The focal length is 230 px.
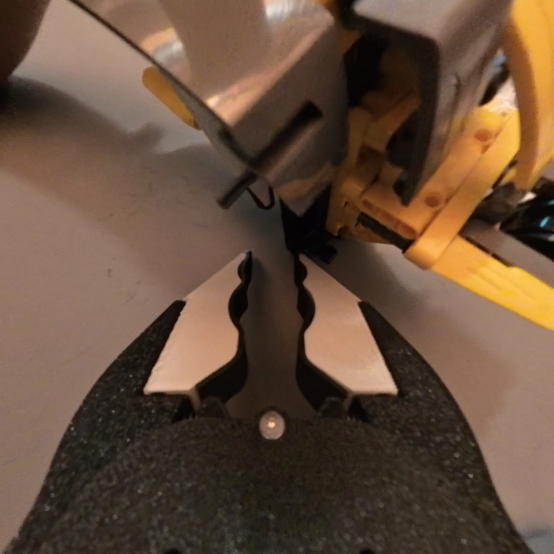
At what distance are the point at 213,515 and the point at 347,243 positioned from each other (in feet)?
0.470

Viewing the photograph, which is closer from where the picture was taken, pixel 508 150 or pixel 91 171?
pixel 508 150

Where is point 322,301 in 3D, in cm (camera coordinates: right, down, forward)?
(1.8, 1.0, 9.5)

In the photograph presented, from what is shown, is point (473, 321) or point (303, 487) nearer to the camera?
point (303, 487)

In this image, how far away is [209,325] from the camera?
0.083 meters

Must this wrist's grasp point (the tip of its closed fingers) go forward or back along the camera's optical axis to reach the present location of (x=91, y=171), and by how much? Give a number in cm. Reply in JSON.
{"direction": "forward", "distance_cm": 4.3}

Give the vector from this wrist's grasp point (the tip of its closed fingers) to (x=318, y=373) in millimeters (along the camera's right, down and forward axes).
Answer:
(12, 43, -84)

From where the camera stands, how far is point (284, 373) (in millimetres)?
140

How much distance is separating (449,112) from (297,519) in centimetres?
8.1

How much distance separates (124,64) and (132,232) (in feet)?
0.592

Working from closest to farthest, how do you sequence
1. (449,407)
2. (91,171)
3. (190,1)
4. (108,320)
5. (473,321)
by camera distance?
(190,1) → (449,407) → (473,321) → (108,320) → (91,171)

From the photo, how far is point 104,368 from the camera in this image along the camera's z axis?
154mm

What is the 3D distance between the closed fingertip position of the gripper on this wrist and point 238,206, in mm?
51

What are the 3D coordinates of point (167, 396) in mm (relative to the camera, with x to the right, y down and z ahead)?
(-29, 32, 62)

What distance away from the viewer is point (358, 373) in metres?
0.067

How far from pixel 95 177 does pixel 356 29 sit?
0.749ft

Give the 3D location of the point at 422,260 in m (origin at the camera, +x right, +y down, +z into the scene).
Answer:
(0.046, -0.005, 0.073)

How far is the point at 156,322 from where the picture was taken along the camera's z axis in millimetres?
84

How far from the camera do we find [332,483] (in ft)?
0.143

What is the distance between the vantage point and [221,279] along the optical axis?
0.108 metres

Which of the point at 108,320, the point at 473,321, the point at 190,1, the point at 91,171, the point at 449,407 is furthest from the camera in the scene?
the point at 91,171

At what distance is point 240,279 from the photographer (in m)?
0.107

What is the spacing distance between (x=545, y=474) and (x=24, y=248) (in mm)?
360

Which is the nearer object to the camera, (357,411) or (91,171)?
(357,411)

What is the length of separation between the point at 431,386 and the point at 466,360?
3.65 inches

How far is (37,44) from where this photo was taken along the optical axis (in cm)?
24.7

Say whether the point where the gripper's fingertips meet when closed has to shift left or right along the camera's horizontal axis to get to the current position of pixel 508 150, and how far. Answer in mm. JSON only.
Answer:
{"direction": "right", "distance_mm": 69}
